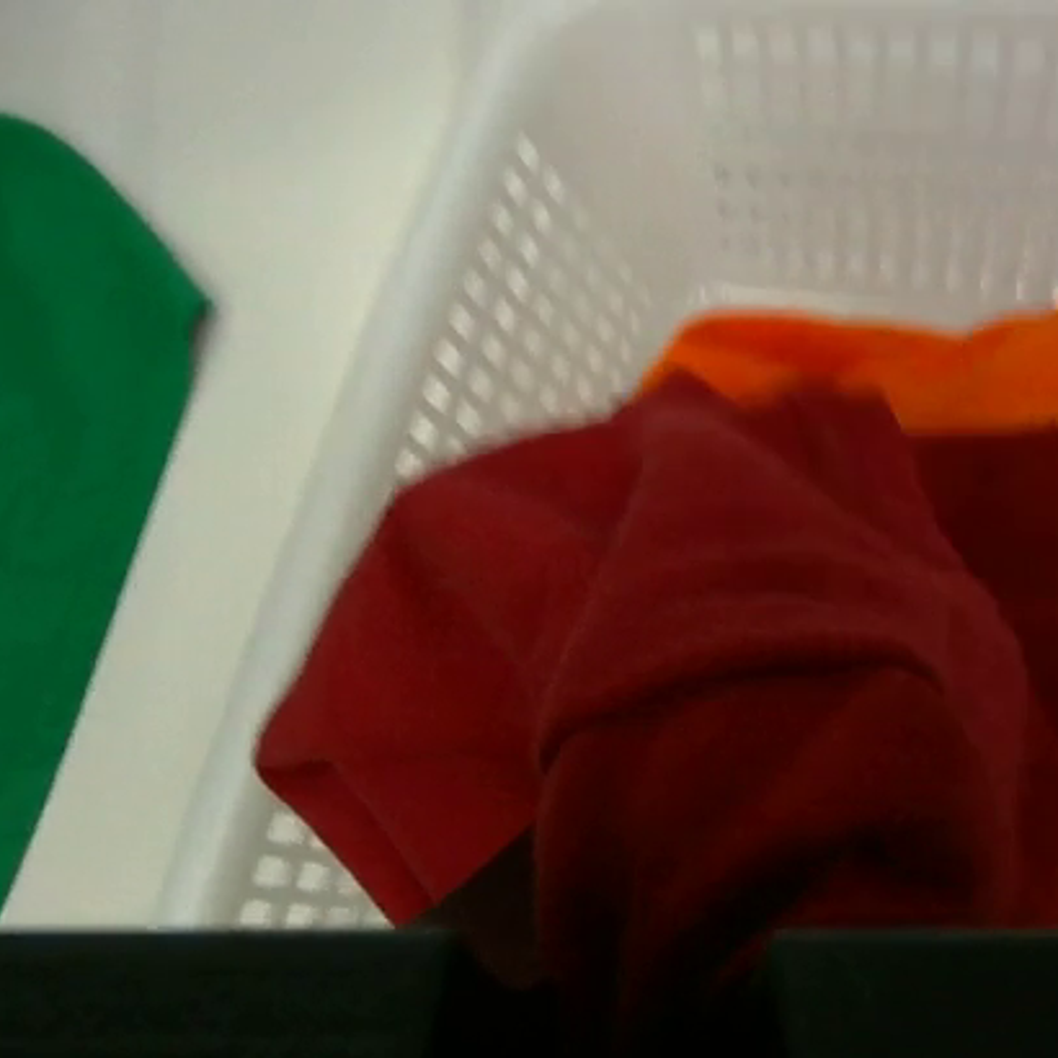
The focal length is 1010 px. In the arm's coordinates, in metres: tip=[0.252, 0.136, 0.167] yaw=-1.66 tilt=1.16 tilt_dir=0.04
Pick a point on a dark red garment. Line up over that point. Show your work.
Dark red garment: pixel (754, 638)
Where the gripper would land: (804, 840)
Offset right in the image ≈ 0.027 m, after correcting for the viewing angle (in raw pixels, the point is left of the landing spot)
Offset up in the image ≈ 0.003 m
Image right, in the arm's axes = (cos(yaw), sin(yaw)) = (cos(-1.66), sin(-1.66)) = (-0.089, -0.996)
Image up, in the arm's axes = (-sin(yaw), cos(yaw)) = (0.996, -0.089)
Move = offset right * image right + offset up * image up = 0.027 * (-0.089, -0.996) + 0.003 * (0.996, -0.089) = (0.001, -0.027) m
New position = tip + move = (0.252, 0.136) + (0.001, -0.027) = (0.253, 0.109) m
Length of the move = sqrt(0.001^2 + (-0.027)^2) = 0.027 m
Lined up before moving (within 0.02 m)? 0.027 >= 0.02, so no
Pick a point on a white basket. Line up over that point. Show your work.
White basket: pixel (661, 161)
Where the gripper would land: (804, 840)
Offset right in the image ≈ -0.024 m
Offset up in the image ≈ 0.194 m
Image right, in the arm's axes = (cos(yaw), sin(yaw)) = (cos(-1.66), sin(-1.66)) = (-0.089, -0.996)
Image up, in the arm's axes = (-sin(yaw), cos(yaw)) = (0.996, -0.089)
Move = offset right * image right + offset up * image up = -0.024 * (-0.089, -0.996) + 0.194 * (0.996, -0.089) = (0.195, 0.007) m
New position = tip + move = (0.252, 0.136) + (0.195, 0.007) = (0.447, 0.143) m
Length of the move = sqrt(0.195^2 + 0.007^2) = 0.195 m
Lined up before moving (within 0.02 m)? 0.195 >= 0.02, so no
